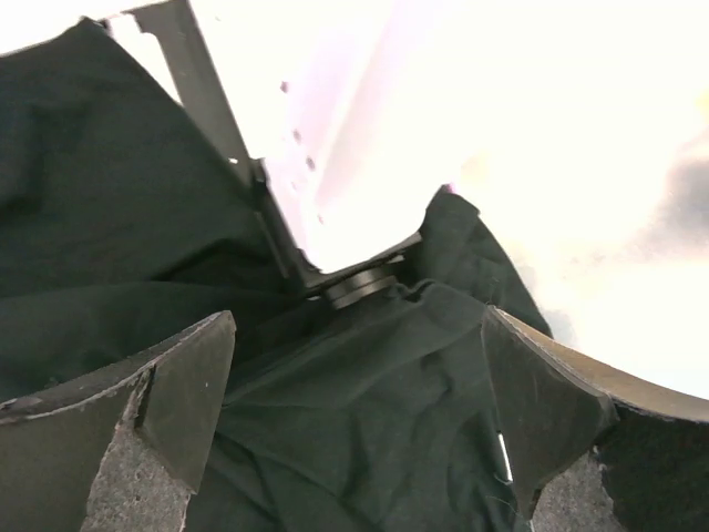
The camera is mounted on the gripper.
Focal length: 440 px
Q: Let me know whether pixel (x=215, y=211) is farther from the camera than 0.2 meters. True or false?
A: true
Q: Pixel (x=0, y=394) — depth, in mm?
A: Close to 277 millimeters.
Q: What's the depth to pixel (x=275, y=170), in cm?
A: 18.4 centimeters from the camera.
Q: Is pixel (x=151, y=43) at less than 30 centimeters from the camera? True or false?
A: false
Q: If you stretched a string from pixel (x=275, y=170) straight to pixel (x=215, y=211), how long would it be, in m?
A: 0.172 meters
